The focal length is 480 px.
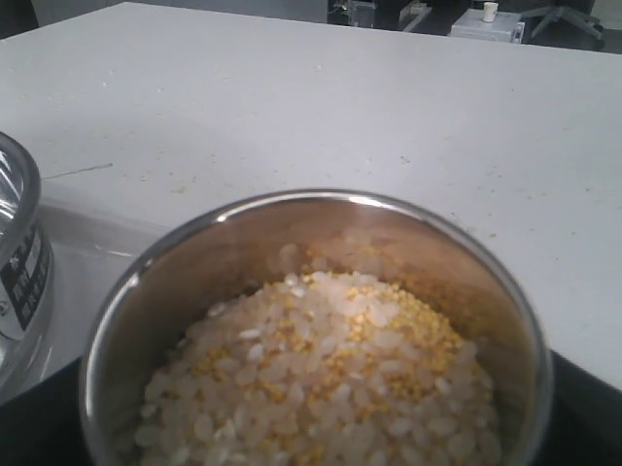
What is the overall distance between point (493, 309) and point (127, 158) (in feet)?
0.782

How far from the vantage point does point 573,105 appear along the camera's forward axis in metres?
0.340

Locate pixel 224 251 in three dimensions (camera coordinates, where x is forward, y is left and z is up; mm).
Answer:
(101, 18, -9)

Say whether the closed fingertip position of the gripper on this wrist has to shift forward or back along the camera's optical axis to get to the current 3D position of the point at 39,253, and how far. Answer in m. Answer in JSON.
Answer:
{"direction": "forward", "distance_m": 0.044}

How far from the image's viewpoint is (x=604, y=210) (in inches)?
9.25

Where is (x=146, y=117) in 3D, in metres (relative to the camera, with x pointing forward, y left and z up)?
(0.323, 0.109, 0.063)

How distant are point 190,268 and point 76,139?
238 millimetres

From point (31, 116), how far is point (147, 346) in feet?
0.964

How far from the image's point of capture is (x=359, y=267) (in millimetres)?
106

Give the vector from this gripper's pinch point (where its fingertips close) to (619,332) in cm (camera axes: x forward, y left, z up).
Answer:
(5.3, -10.9, -1.1)

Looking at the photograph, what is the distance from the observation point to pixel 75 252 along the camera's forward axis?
0.669 feet

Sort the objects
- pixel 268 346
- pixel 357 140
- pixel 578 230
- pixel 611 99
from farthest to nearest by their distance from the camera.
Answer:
pixel 611 99
pixel 357 140
pixel 578 230
pixel 268 346

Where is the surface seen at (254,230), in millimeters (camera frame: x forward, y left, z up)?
(102, 12, -4)

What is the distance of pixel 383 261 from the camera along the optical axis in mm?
103

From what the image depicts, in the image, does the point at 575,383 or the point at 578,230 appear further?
the point at 578,230

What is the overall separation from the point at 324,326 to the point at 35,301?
4.15 inches

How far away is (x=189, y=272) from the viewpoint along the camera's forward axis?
97mm

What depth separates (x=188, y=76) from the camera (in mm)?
392

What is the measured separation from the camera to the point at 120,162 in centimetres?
27.1

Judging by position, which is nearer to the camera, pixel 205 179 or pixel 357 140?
pixel 205 179

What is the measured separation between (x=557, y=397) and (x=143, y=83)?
37.2 centimetres

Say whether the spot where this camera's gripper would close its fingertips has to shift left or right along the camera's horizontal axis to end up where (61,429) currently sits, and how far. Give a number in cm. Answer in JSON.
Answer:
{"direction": "left", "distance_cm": 3.5}

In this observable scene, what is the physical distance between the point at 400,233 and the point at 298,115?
242 mm

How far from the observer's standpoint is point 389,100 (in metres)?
0.350

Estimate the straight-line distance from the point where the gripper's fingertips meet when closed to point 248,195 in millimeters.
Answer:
134

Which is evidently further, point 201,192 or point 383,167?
point 383,167

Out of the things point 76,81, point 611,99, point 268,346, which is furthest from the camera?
point 76,81
